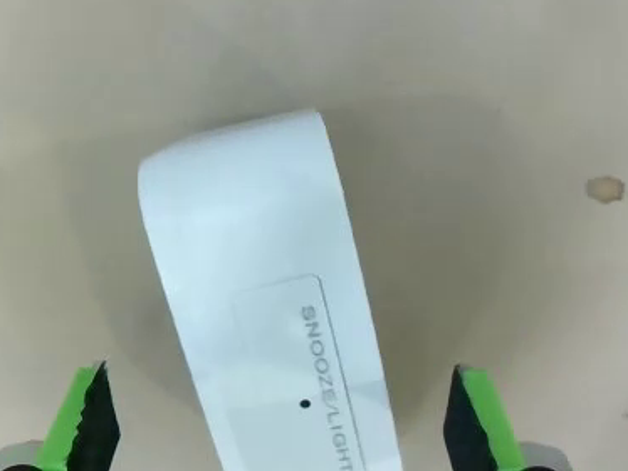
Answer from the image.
**Question:** Camera distance of the glossy white rectangular clock at x=277, y=359?
1: 54 centimeters
2: 28 centimeters
3: 15 centimeters
**Answer:** 3

**Question:** Tell me the distance from the viewpoint to the surface at x=234, y=337.
1: 89 centimeters
2: 48 centimeters
3: 26 centimeters
4: 14 centimeters
**Answer:** 4

**Question:** From the camera, how far is the surface at x=301, y=233?
1: 8 centimeters
2: 14 centimeters
3: 4 centimeters
**Answer:** 2

